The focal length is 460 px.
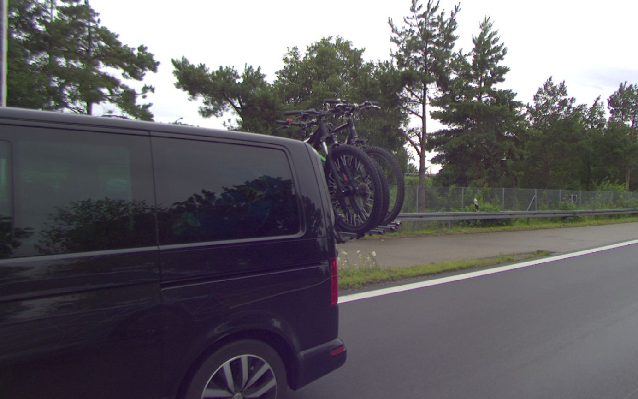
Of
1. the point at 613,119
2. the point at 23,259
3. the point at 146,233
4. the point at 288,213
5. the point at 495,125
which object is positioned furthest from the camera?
the point at 613,119

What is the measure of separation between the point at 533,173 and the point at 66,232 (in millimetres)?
36435

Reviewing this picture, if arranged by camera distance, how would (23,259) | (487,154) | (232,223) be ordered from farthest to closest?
(487,154) > (232,223) > (23,259)

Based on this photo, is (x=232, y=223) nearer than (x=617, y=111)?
Yes

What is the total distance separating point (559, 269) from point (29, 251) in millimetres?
9622

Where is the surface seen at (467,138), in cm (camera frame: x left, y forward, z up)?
(-855, 2573, 336)

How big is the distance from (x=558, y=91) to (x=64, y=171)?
37944 mm

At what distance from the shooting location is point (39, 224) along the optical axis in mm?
2145

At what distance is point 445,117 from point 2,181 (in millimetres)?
26508

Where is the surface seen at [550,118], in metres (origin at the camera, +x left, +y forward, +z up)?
(-16.92, 32.41, 5.69)

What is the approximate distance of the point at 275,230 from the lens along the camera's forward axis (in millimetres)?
2844

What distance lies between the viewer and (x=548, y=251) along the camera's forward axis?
1230 centimetres

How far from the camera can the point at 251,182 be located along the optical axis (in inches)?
107

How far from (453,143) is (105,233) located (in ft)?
82.2

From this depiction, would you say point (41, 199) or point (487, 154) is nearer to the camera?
point (41, 199)

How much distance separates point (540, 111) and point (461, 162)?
1079cm

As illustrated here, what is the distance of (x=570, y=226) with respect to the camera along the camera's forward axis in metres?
21.3

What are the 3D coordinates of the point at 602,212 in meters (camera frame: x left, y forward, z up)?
(-16.85, 26.19, -0.75)

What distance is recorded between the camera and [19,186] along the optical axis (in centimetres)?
210

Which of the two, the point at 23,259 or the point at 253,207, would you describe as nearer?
the point at 23,259

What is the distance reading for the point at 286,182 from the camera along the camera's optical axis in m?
2.77

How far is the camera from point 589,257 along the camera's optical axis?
10939 millimetres

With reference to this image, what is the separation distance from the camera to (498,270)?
358 inches
